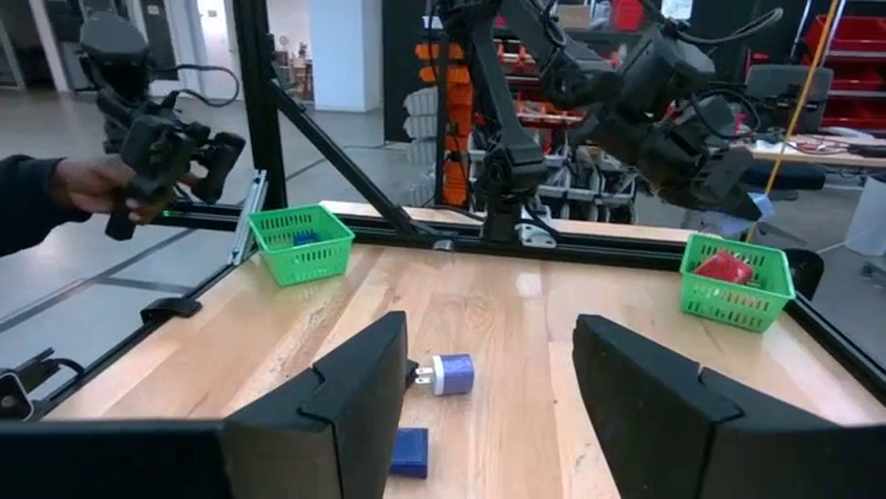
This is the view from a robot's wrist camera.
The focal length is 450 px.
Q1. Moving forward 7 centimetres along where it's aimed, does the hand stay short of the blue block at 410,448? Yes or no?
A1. Yes

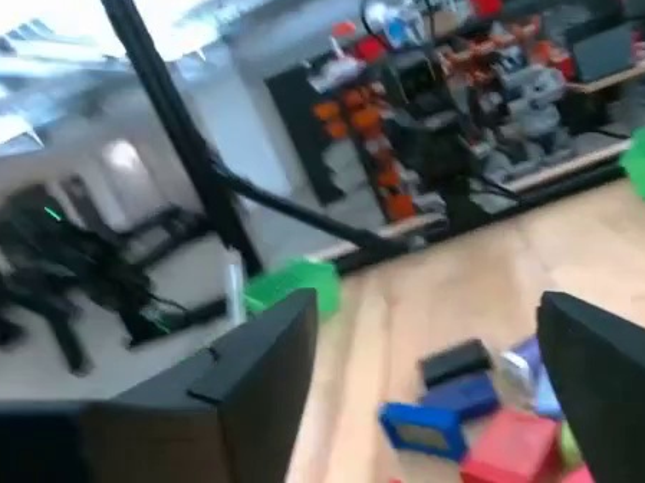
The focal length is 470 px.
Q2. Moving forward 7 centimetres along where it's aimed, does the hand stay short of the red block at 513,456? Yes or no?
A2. Yes

